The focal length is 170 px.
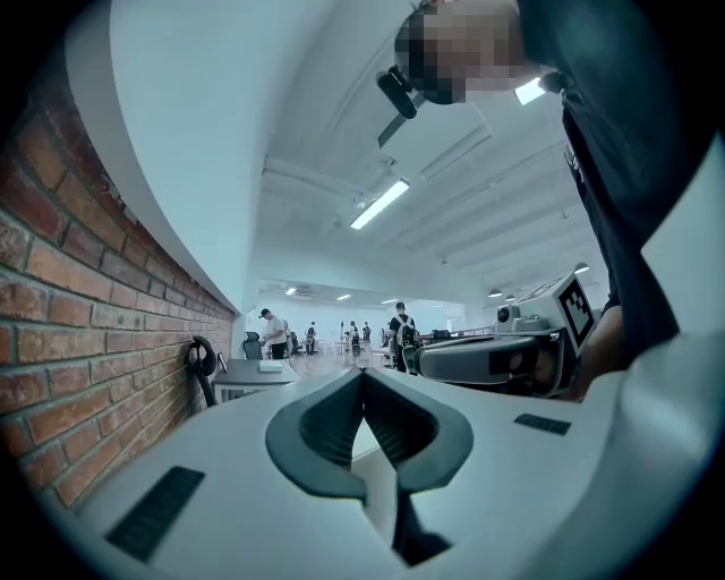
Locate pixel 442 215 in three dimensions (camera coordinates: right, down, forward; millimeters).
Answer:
(1703, -1498, 3274)

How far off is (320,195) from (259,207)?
3.245 feet

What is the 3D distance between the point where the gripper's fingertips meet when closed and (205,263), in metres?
0.778

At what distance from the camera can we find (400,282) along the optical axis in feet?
14.221

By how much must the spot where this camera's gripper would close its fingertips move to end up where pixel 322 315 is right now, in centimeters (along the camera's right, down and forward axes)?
(-122.7, 84.3, 512.8)

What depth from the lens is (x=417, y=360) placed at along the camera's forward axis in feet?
0.435

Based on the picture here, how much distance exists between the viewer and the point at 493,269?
4.866 meters

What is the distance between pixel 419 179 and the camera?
176.1cm

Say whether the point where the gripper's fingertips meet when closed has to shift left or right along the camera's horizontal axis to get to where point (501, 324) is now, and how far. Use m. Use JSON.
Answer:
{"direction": "right", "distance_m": 0.150}

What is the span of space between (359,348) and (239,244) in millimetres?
4312

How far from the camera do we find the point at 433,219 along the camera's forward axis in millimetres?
3335

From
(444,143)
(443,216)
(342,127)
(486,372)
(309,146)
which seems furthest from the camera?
(443,216)

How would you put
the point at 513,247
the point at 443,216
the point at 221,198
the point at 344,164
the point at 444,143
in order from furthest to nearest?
the point at 513,247 → the point at 443,216 → the point at 344,164 → the point at 444,143 → the point at 221,198

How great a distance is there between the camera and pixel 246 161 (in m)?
0.761

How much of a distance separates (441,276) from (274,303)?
5.143 metres

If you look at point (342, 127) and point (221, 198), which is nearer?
point (221, 198)

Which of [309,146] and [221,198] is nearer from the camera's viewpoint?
[221,198]

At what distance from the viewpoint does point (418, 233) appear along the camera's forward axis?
12.722 feet

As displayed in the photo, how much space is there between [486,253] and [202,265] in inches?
234.50

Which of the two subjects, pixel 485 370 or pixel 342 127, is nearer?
pixel 485 370

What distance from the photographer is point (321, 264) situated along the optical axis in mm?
3376

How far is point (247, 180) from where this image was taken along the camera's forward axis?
97.0 centimetres

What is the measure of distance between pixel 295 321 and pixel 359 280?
2622 millimetres

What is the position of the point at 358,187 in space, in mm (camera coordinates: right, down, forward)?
(-33, -1141, 1810)

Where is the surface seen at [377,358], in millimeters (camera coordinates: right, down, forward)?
(468, 2054, 4682)

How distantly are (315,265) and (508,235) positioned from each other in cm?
481.9

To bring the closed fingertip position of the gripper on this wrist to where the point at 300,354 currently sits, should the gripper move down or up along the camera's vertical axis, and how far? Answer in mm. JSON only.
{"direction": "down", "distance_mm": 2027}
